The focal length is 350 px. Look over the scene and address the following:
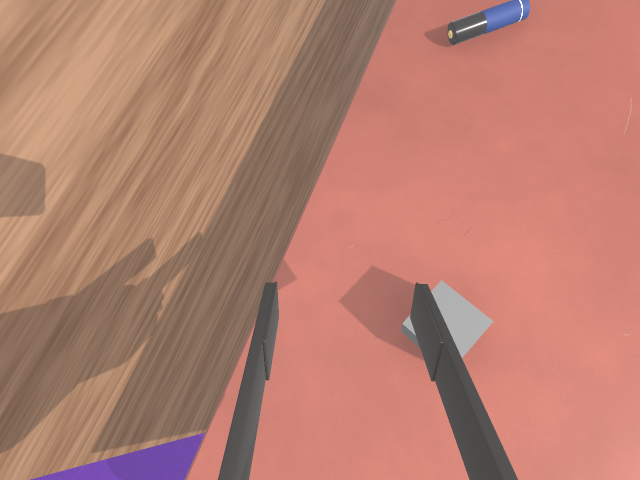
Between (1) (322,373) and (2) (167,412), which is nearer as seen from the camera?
(1) (322,373)

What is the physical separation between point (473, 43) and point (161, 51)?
211 mm

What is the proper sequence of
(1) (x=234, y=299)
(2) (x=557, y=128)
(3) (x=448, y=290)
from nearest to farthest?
(3) (x=448, y=290), (2) (x=557, y=128), (1) (x=234, y=299)

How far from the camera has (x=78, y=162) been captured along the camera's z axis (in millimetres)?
204

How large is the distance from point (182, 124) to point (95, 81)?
72 mm

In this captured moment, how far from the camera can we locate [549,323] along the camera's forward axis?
171 millimetres

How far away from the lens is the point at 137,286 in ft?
0.895

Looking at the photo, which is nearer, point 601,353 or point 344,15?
point 601,353

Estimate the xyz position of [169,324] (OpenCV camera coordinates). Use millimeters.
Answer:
(-137, 77, 322)

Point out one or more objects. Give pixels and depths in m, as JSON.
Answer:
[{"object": "block", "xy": [456, 318], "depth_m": 0.154}, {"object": "battery", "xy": [488, 20], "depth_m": 0.232}]

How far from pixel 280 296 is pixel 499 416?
12.2 cm

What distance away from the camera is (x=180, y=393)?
0.371 metres

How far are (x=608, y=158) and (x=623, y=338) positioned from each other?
0.098 meters

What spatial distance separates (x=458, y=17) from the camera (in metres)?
0.254

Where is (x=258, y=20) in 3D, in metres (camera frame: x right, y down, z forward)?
(-0.055, -0.197, 0.316)

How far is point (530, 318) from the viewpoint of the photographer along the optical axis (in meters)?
0.173

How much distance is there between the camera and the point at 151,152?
0.817ft

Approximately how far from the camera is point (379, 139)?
22.9 cm
